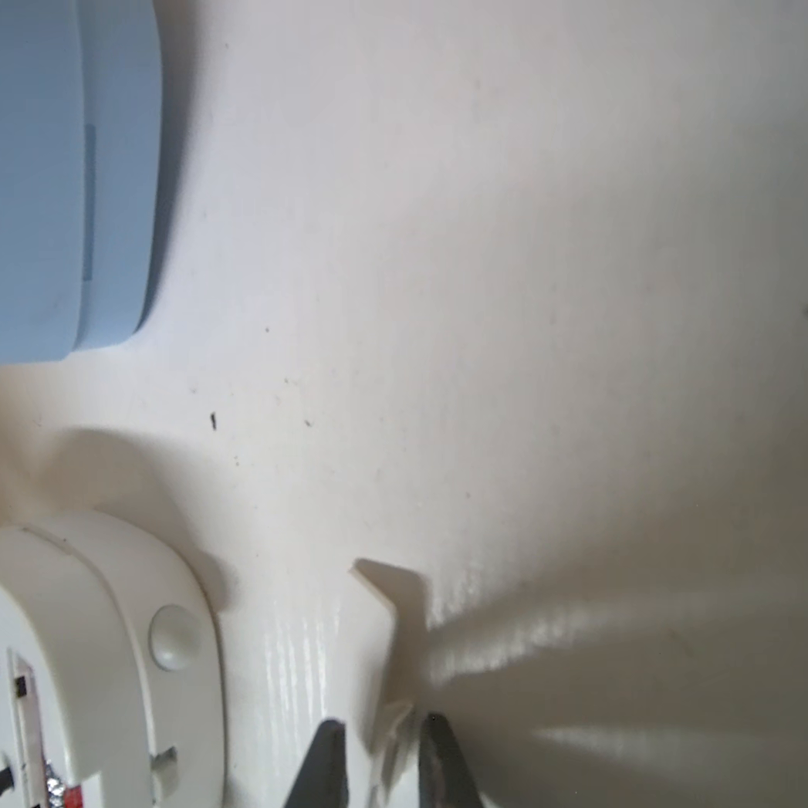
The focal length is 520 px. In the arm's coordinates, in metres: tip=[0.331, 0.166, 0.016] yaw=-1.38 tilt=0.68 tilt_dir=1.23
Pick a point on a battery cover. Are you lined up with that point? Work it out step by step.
Battery cover: pixel (390, 619)
Where the gripper would land, going straight down: (390, 734)
Gap right in the picture ≈ 0.000 m
Gap up in the picture ≈ 0.022 m
Picture right, in the arm's axes = (cos(yaw), sin(yaw)) = (cos(-1.38), sin(-1.38)) = (0.190, -0.982)
Picture up, in the arm's axes = (-sin(yaw), cos(yaw)) = (0.982, 0.190)
Move = gap right × picture right + gap up × picture up = 0.000 × (0.190, -0.982) + 0.022 × (0.982, 0.190) = (0.022, 0.004) m
New position = tip + move = (0.331, 0.166) + (0.022, 0.004) = (0.353, 0.170) m
Length of the move = √(0.022² + 0.004²) = 0.022 m
Lined up (within 0.02 m)? 0.022 ≥ 0.02, so no
